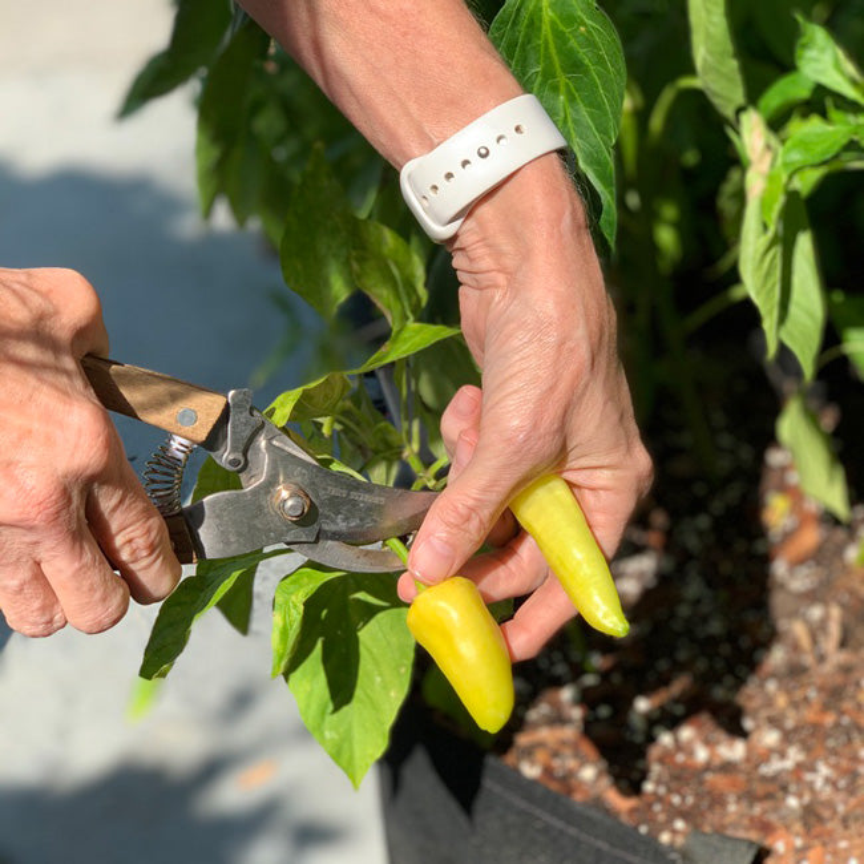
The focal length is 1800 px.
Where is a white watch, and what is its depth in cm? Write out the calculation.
Pixel: (476, 162)
Edge pixels: (411, 210), (545, 112)
Size in pixels = sqrt((545 - 411)**2 + (210 - 112)**2) = 166 px
Real size ~ 6.0 cm
Depth = focal length * real size / size in pixels = 1800 * 6.0 / 166 = 65.1 cm
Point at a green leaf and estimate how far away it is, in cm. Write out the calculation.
Pixel: (759, 229)
Edge pixels: (751, 109), (770, 356)
Size in pixels = sqrt((770 - 751)**2 + (356 - 109)**2) = 248 px
Real size ~ 10.5 cm
Depth = focal length * real size / size in pixels = 1800 * 10.5 / 248 = 76.2 cm
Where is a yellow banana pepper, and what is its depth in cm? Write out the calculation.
Pixel: (570, 552)
Edge pixels: (533, 483), (618, 636)
Size in pixels = sqrt((618 - 533)**2 + (636 - 483)**2) = 175 px
Real size ~ 6.4 cm
Depth = focal length * real size / size in pixels = 1800 * 6.4 / 175 = 65.8 cm
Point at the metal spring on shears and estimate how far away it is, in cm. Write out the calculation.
Pixel: (166, 473)
Edge pixels: (160, 513), (176, 435)
Size in pixels = sqrt((176 - 160)**2 + (513 - 435)**2) = 80 px
Real size ~ 2.9 cm
Depth = focal length * real size / size in pixels = 1800 * 2.9 / 80 = 65.2 cm
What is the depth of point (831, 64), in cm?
75.8
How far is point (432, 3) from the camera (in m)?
0.644
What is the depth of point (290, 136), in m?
1.013
